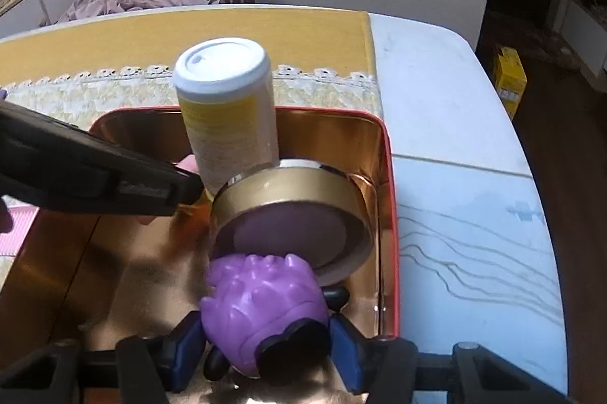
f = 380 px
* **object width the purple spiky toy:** 4 cm
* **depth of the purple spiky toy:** 12 cm
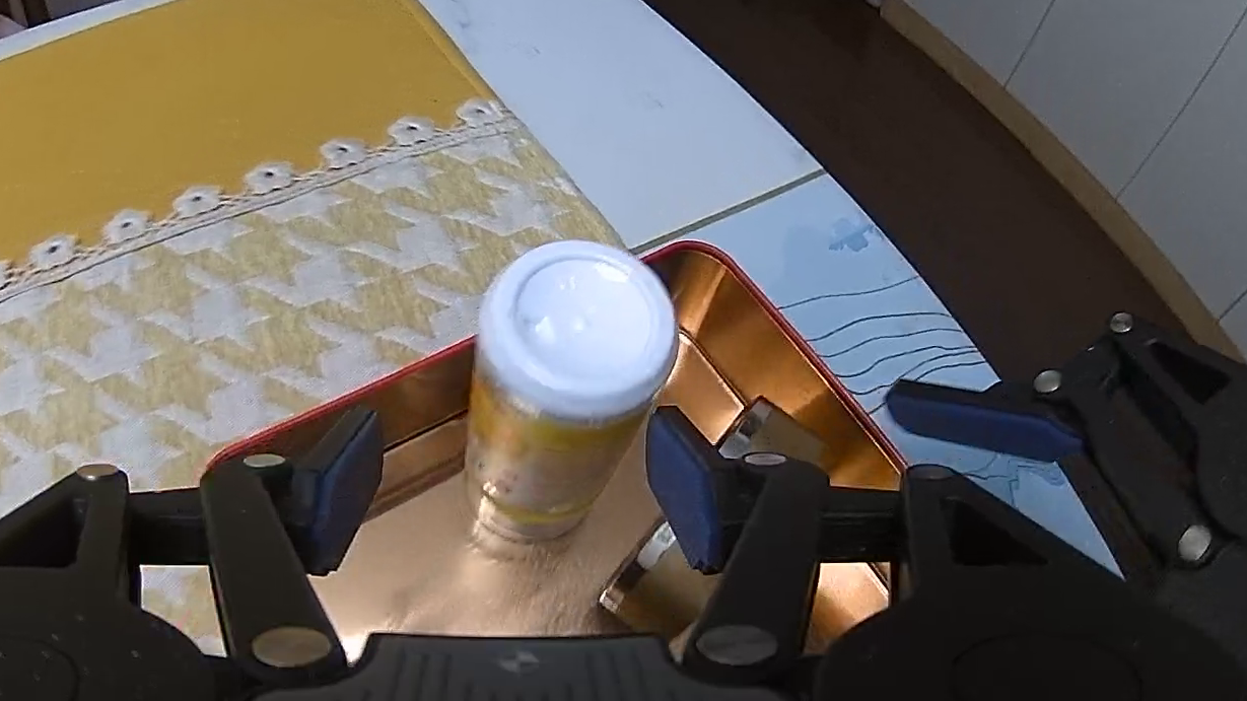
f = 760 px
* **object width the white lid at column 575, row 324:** 4 cm
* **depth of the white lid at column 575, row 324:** 16 cm
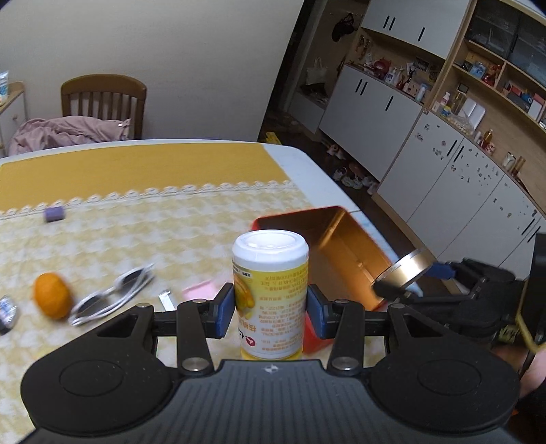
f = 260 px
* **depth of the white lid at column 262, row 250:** 12 cm
